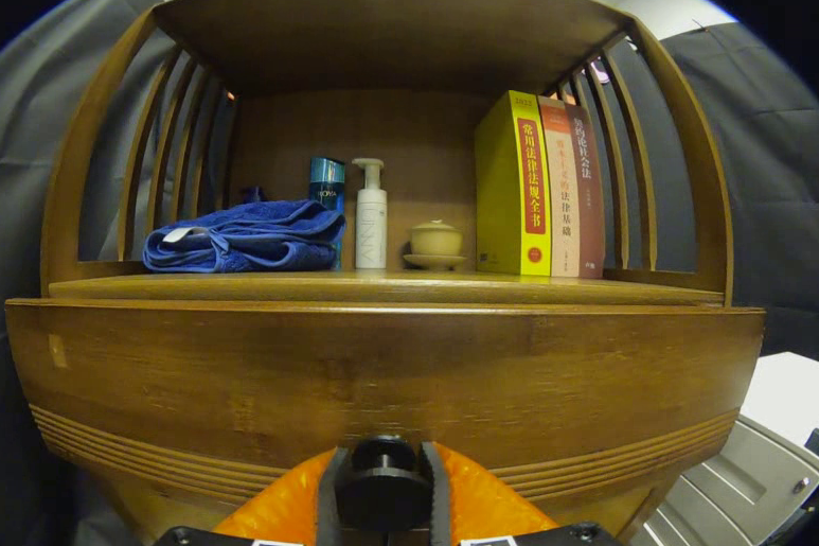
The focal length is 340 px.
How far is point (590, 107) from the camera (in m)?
0.368
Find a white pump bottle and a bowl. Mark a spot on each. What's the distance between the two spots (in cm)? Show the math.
White pump bottle: pixel (371, 208), depth ~ 55.3 cm
Bowl: pixel (437, 240), depth ~ 52.4 cm
Difference in the image plane ~ 12.6 cm
Depth difference = 55.3 - 52.4 = 2.9 cm
Straight-line distance = sqrt(difference in the image plane**2 + depth difference**2) = sqrt(12.6**2 + 2.9**2) = 12.9 cm
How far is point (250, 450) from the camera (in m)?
0.163
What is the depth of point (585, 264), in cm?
40.4
